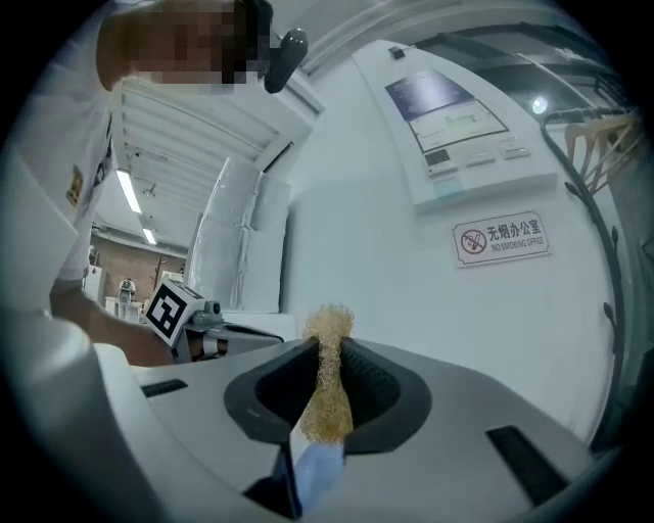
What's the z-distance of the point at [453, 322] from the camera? 290 mm
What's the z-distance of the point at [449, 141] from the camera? 320 mm
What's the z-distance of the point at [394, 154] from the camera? 489 mm
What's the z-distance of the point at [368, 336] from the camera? 417 mm
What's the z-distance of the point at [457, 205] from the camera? 332 mm
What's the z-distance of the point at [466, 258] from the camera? 300 mm
